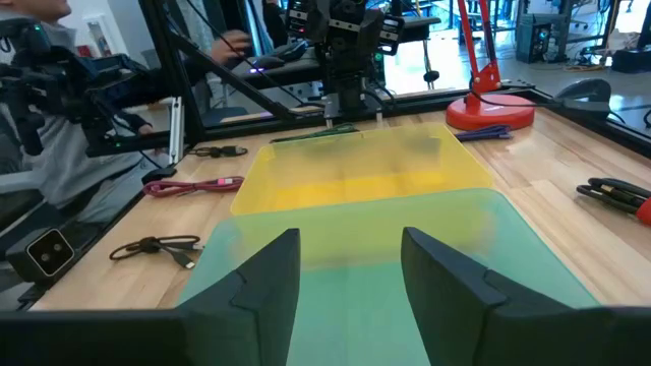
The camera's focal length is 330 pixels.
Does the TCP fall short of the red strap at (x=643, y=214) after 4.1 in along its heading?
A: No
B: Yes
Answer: B
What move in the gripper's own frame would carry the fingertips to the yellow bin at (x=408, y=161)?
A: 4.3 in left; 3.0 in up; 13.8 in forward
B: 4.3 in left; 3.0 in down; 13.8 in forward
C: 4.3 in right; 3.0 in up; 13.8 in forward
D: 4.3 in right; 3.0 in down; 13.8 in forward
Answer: D
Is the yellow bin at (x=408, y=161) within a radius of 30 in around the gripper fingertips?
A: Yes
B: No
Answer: A
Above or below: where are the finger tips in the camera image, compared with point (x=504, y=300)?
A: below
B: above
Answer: B
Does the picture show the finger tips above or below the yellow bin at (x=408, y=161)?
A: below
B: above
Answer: A
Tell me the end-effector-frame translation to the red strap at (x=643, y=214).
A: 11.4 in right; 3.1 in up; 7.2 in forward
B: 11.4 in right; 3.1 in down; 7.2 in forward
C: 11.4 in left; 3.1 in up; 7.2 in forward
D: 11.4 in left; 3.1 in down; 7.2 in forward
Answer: B
